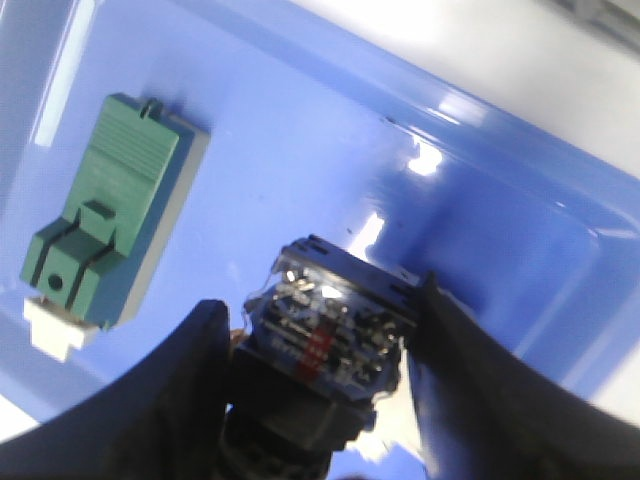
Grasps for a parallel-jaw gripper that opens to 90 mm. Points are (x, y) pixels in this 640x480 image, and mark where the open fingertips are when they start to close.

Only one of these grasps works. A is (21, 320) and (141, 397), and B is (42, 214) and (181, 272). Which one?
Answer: B

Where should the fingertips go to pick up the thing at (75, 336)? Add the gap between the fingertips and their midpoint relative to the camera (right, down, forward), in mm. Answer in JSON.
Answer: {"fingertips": [[51, 204], [178, 267]], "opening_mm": 81, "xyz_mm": [-108, 9, 258]}

